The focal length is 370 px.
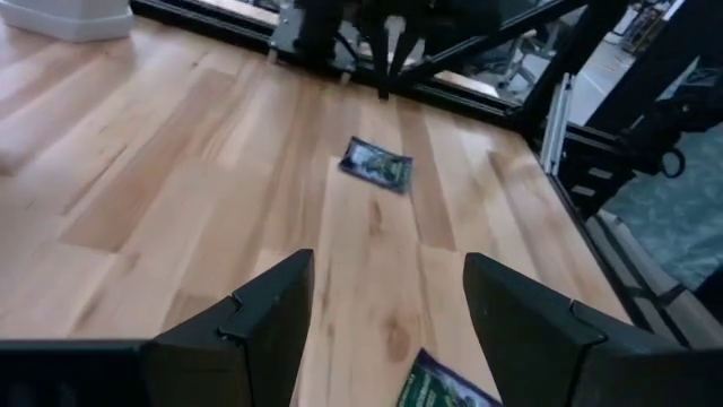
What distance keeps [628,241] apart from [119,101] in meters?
2.720

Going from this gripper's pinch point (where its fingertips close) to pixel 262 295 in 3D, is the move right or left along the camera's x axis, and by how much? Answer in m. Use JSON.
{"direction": "left", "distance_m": 0.030}

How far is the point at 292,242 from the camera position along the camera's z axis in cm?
29.7

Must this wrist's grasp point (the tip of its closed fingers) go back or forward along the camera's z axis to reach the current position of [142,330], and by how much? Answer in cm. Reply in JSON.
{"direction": "forward", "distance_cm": 10.5}

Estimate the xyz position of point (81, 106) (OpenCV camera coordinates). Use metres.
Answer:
(-0.259, -0.092, 0.332)

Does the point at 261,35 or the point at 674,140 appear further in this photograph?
the point at 674,140

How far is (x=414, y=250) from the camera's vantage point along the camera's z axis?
1.099 feet

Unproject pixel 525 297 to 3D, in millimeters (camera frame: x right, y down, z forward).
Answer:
(34, 19, 77)

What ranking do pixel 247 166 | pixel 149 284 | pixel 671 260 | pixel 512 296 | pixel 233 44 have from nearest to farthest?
pixel 512 296, pixel 149 284, pixel 247 166, pixel 233 44, pixel 671 260

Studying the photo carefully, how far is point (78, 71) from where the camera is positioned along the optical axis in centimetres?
36.7

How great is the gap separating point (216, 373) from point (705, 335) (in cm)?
241.5

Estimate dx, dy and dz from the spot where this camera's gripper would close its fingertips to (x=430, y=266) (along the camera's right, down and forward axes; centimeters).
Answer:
(5.0, 3.4, 21.8)

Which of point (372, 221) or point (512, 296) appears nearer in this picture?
point (512, 296)

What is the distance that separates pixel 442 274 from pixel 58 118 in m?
0.360

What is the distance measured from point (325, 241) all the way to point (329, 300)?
0.187 feet

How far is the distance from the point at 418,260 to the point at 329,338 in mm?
115

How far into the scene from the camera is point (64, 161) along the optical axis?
283 mm

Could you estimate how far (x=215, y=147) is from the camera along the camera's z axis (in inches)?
13.78

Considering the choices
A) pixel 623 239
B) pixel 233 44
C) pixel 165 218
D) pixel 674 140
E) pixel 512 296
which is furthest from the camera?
pixel 623 239

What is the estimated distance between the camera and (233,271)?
261mm

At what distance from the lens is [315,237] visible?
308 millimetres

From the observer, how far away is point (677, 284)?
1961 millimetres

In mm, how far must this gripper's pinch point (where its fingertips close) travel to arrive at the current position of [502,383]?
40

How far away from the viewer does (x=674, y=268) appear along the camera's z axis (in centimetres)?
198.1

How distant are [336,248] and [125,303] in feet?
0.495

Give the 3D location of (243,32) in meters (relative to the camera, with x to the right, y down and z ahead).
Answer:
(-0.171, -0.248, 0.516)
